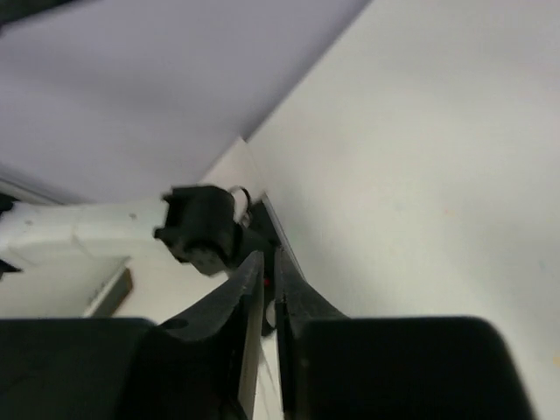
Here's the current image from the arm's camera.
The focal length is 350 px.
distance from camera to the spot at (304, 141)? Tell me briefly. That's 51.2 centimetres.
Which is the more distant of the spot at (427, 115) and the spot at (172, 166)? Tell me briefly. the spot at (172, 166)
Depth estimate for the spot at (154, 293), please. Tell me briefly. It's 62.8 centimetres away.
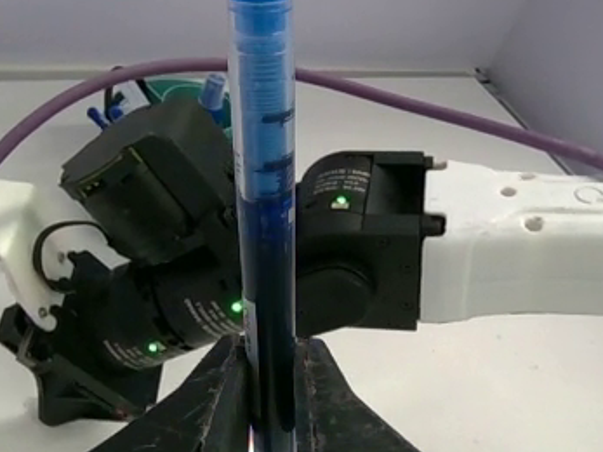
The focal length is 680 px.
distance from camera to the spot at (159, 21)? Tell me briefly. That's 77.1 centimetres.
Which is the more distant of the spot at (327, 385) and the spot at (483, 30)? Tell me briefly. the spot at (483, 30)
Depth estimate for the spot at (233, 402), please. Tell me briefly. It's 10.8 centimetres away.
